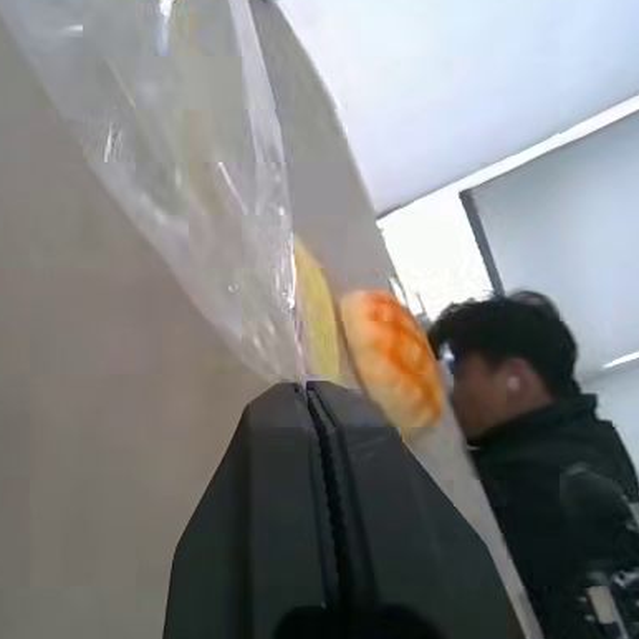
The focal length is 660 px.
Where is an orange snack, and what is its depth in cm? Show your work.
Pixel: (398, 368)
Endpoints: (365, 292), (422, 426)
Size in the image = √((422 − 365)² + (426 − 292)²) = 146 px
Physical size ≈ 8.1 cm
Depth = focal length × physical size ÷ size in the image = 660 × 8.1 ÷ 146 = 36.6 cm
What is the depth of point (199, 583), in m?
0.063
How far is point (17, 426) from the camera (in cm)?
12.5
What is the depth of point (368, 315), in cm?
35.7
